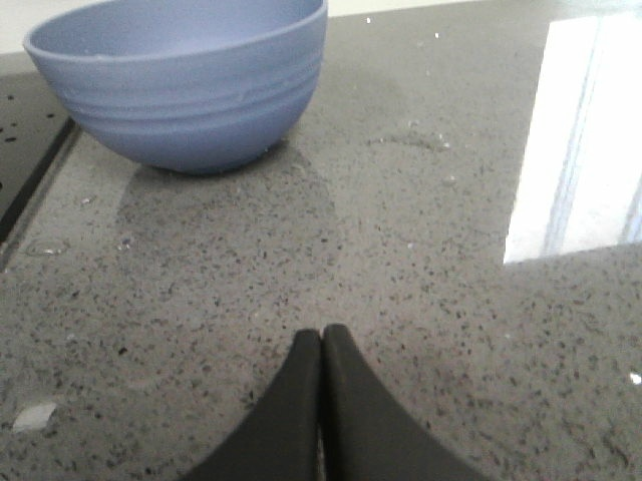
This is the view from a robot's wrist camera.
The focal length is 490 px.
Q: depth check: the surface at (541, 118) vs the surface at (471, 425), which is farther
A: The surface at (541, 118)
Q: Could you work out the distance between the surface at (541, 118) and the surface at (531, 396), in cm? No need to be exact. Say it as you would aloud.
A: Twenty centimetres
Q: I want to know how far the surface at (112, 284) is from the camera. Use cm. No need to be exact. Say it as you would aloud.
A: Twenty centimetres
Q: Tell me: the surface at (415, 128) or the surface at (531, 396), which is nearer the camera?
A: The surface at (531, 396)
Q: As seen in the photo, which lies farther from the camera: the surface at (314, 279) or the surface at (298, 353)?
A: The surface at (314, 279)
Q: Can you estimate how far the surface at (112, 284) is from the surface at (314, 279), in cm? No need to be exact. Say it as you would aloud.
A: Eight centimetres
